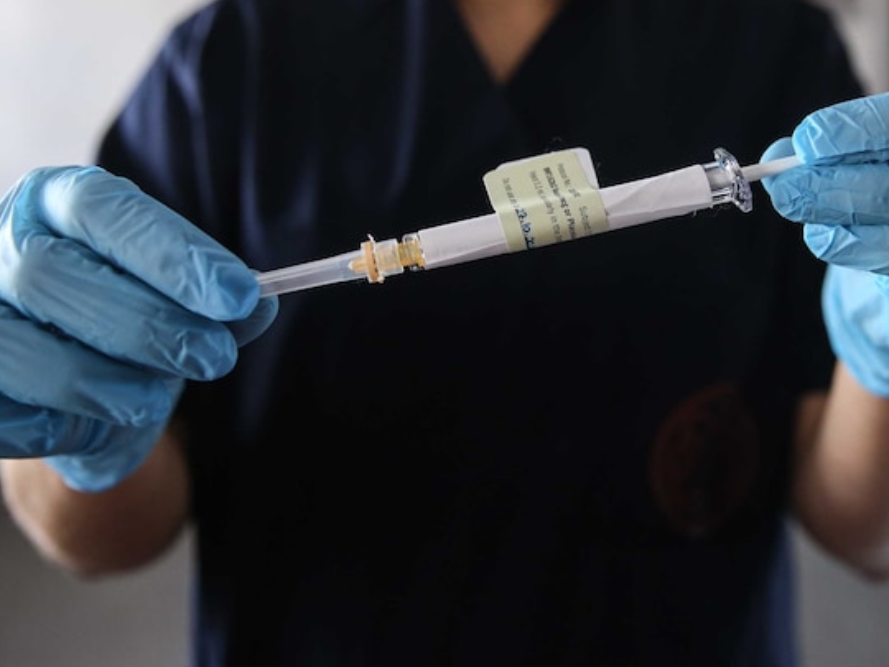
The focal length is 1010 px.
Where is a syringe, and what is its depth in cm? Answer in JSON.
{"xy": [535, 218], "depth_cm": 24.0}
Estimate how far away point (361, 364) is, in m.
0.34
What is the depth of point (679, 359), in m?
0.36
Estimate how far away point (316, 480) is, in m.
0.35
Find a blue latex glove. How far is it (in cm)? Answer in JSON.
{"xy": [74, 330], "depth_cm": 23.9}
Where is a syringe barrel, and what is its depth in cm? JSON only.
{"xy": [614, 201], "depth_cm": 24.5}
